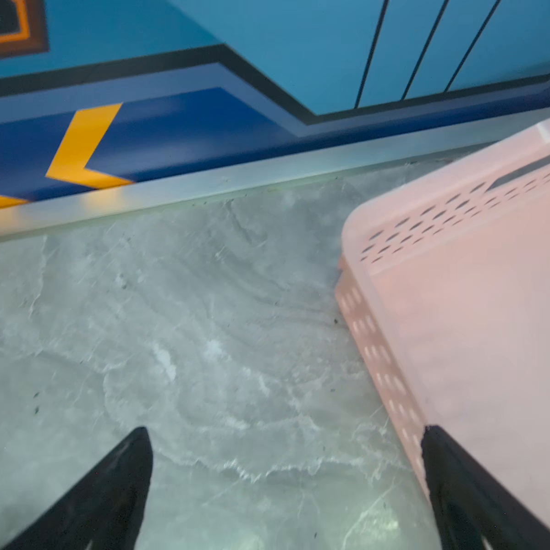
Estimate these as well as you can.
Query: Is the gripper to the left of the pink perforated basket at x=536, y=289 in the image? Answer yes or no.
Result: yes
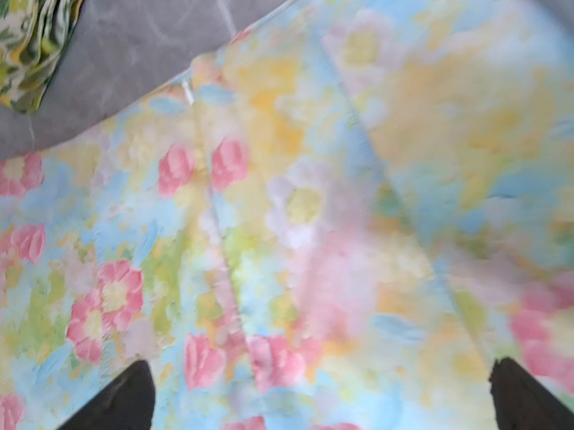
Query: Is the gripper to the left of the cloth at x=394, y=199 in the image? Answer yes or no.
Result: yes
